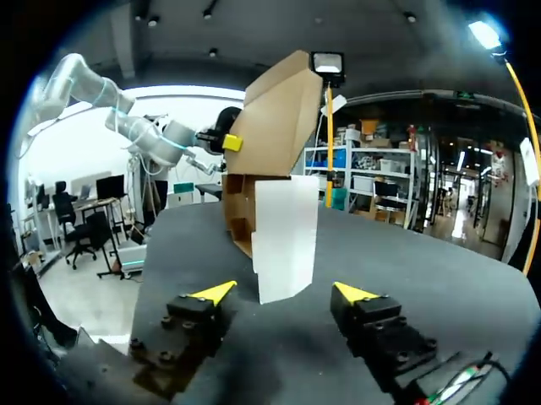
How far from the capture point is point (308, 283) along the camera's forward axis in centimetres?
22.6

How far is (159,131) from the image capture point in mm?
412

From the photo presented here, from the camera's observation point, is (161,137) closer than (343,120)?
Yes

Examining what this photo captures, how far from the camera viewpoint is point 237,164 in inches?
10.87

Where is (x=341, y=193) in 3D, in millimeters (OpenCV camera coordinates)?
(983, -395, 2880)

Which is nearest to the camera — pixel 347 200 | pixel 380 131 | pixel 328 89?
pixel 328 89

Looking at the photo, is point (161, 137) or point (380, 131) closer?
point (161, 137)

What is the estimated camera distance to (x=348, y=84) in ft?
8.146

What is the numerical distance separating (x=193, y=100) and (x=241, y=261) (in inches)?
137.30

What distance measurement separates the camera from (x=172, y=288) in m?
0.186

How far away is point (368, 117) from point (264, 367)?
385.7 centimetres

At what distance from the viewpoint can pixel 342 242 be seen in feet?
1.262

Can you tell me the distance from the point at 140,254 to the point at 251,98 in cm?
166.0

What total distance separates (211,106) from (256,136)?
134.87 inches

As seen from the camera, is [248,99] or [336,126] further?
[336,126]

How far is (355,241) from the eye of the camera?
0.388 m

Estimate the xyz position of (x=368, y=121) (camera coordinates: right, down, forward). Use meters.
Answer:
(1.436, -1.607, 2.399)

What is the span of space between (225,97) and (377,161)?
3.029 meters

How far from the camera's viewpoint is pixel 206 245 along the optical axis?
333 mm

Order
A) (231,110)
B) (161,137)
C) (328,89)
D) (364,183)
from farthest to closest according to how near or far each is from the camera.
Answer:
(364,183), (328,89), (161,137), (231,110)

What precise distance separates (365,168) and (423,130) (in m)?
1.324

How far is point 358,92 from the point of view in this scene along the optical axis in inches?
101.89

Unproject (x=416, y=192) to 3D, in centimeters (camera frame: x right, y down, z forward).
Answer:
(210.8, -38.2, 221.1)
